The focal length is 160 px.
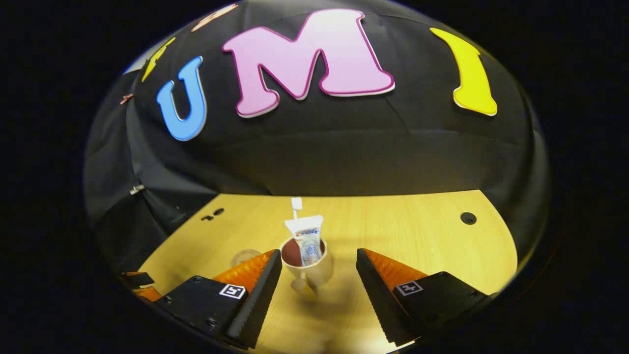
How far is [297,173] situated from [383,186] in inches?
9.85

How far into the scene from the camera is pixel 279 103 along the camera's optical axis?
0.307m

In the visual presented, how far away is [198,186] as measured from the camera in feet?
2.044

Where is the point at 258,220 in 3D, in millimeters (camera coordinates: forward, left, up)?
(467, 180, -139)

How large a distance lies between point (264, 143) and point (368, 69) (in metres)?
0.323

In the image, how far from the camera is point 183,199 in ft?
2.055

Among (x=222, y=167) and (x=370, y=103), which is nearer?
(x=370, y=103)

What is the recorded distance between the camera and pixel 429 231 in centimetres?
27.3

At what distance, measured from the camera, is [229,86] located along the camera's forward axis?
28.0cm

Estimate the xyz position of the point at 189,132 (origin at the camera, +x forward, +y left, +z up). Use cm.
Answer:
(38.2, 42.4, 18.5)

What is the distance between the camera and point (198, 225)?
0.472 metres

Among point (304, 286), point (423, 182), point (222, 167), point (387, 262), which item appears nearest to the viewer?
point (387, 262)

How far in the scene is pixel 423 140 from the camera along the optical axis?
0.292 meters

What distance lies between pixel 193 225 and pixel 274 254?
59.2 cm

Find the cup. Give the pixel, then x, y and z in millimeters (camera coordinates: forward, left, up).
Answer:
(306,271), at (188, 12, -142)

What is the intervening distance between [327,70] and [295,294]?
0.488m

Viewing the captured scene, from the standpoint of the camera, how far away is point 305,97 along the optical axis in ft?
0.945

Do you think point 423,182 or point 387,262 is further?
point 423,182
